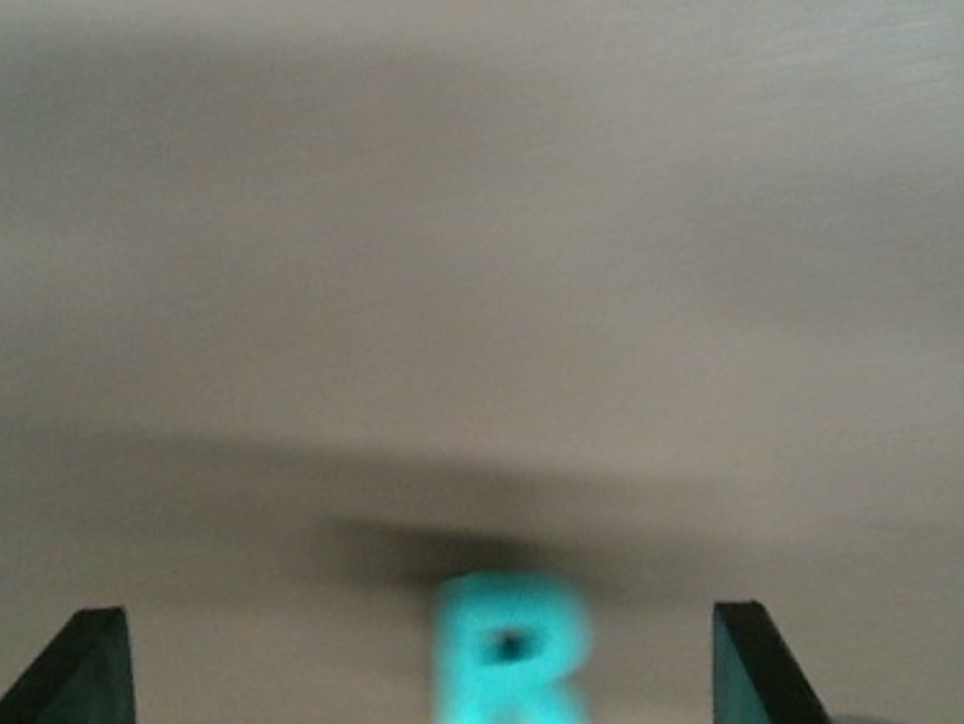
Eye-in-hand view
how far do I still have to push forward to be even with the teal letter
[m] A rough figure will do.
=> 0.03
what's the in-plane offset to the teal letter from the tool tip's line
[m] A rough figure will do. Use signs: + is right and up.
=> (0.02, -0.02)
